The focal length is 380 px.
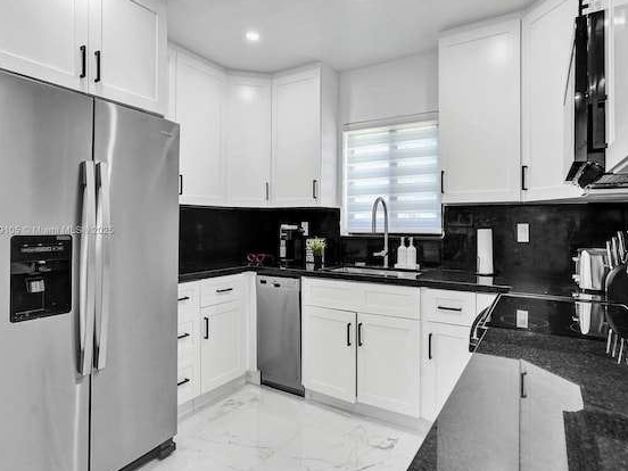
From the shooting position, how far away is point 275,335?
285cm

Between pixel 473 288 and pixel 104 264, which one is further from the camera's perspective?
pixel 473 288

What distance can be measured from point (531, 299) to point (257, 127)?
2393 mm

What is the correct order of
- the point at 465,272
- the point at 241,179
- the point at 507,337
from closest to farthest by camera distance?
the point at 507,337 → the point at 465,272 → the point at 241,179

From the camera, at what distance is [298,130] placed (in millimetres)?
3050

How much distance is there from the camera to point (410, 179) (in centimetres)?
297

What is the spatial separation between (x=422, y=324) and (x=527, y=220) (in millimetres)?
996

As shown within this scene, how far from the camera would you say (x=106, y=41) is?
6.27 ft

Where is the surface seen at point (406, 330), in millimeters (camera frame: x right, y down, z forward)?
(567, 577, 2291)

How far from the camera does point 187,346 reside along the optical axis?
8.21 feet

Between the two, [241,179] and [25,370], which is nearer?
[25,370]

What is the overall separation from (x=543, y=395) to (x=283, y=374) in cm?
235

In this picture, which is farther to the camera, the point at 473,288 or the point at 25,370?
the point at 473,288

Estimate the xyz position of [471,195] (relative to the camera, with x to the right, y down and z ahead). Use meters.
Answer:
(1.00, -0.26, 2.35)

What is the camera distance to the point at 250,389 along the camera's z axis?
9.64ft

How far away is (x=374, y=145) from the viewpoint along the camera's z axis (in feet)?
10.2

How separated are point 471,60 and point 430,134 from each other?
2.10 feet

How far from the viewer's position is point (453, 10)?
2218mm

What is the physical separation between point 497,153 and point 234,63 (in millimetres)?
2076

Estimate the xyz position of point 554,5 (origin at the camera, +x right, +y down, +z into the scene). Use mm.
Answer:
(1267, -1212, 1921)

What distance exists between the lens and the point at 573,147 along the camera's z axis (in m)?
0.99

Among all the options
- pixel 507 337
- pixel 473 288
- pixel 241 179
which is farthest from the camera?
pixel 241 179

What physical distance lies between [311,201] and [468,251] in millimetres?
1237
